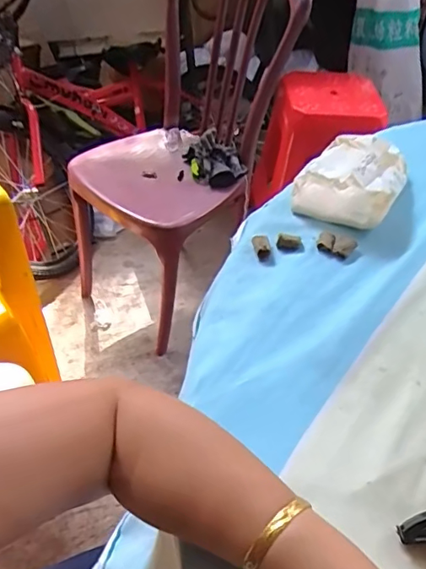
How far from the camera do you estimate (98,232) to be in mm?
1978

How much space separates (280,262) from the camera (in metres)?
0.524

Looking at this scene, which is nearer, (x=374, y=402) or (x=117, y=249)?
(x=374, y=402)

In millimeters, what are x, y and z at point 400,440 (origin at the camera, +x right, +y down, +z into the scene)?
(142, 118, 372)

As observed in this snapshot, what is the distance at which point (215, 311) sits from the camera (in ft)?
1.577

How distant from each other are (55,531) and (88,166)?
0.922 m

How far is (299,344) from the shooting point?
1.444ft

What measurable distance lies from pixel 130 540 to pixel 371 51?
231.7 centimetres

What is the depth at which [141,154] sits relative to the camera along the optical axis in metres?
1.578

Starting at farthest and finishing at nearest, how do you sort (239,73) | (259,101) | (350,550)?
(239,73)
(259,101)
(350,550)

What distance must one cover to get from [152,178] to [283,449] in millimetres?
1154

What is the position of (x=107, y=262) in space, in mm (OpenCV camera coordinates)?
(-370, -67, 1863)

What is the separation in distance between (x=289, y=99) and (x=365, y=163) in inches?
43.20

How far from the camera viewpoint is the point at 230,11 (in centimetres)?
147.6

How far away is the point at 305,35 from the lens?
2280mm

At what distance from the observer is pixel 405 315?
469 millimetres

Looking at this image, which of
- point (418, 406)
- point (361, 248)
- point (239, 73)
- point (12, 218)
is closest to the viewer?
point (418, 406)

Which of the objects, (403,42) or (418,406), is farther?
(403,42)

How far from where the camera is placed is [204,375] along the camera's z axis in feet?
1.372

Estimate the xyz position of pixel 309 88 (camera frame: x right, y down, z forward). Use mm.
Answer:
(296, -585, 1653)

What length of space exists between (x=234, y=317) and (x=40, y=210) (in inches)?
60.50

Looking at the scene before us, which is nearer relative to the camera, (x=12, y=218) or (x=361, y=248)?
(x=361, y=248)

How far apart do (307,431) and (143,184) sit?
3.740 feet
